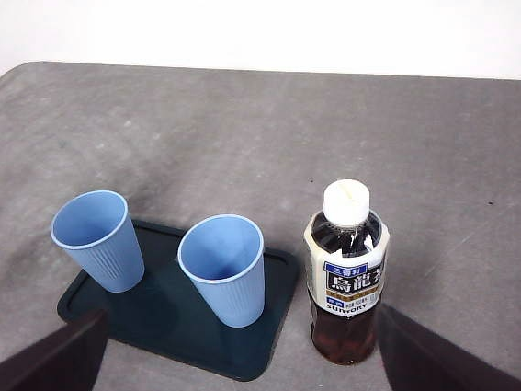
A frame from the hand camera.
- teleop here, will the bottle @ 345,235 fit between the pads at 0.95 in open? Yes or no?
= no
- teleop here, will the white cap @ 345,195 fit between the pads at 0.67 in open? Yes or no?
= no
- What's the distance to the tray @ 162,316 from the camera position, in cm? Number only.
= 47.1
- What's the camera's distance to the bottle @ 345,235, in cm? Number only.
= 28.9
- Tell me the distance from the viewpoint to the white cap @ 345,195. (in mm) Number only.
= 279
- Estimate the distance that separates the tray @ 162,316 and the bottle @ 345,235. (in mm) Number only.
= 264
